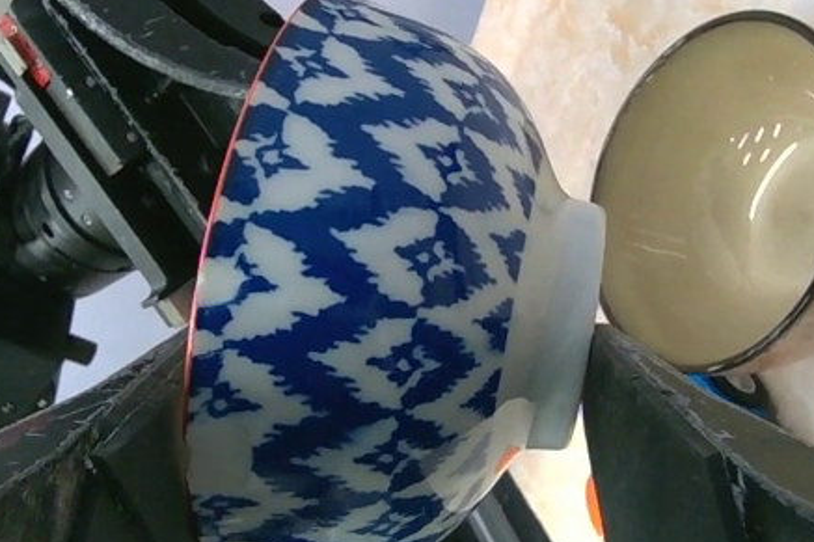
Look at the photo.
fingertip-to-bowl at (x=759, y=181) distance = 24.5 centimeters.
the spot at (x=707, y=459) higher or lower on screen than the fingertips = Lower.
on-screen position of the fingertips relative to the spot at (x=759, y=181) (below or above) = Below.
